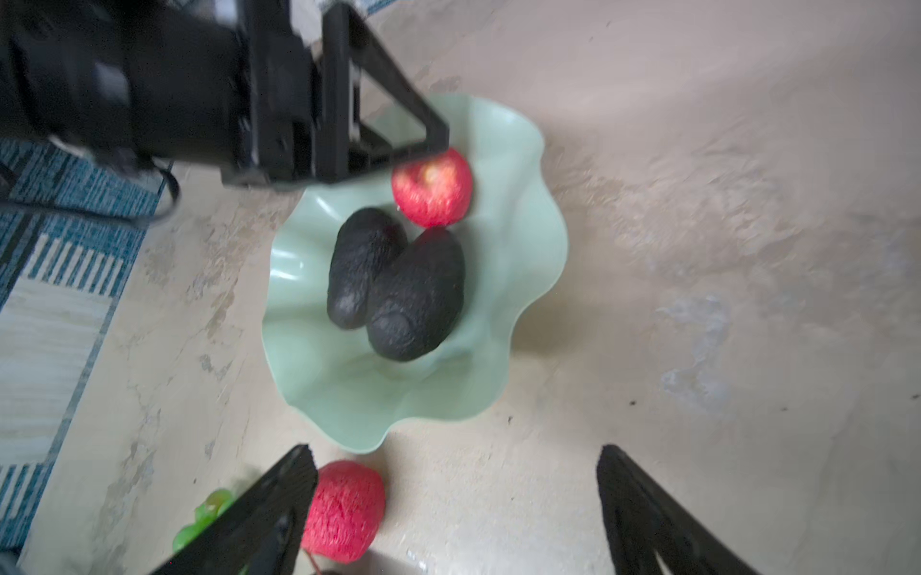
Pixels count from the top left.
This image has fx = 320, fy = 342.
For the fingers to line up with the red apple, the hand should shift 13 millimeters left.
Projected onto the approach axis, the distance from the fingertips to the red apple comes to 158 millimeters.
